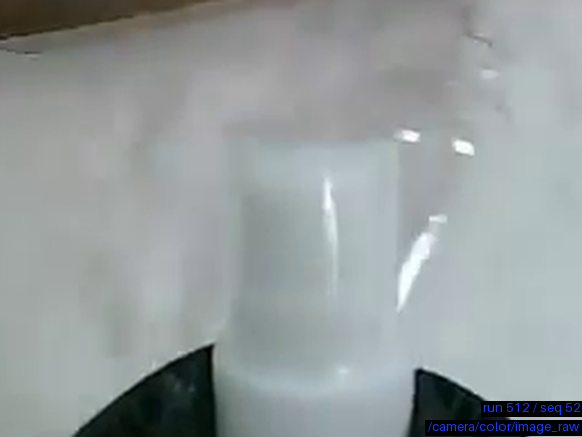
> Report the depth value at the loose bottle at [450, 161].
247 mm
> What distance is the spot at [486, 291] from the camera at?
250 mm
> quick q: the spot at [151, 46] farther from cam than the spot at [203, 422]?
Yes
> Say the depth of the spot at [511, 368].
251 mm
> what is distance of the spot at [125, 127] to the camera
250 mm
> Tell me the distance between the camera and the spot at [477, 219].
248 mm
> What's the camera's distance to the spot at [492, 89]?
245 mm
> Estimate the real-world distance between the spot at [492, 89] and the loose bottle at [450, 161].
20 mm
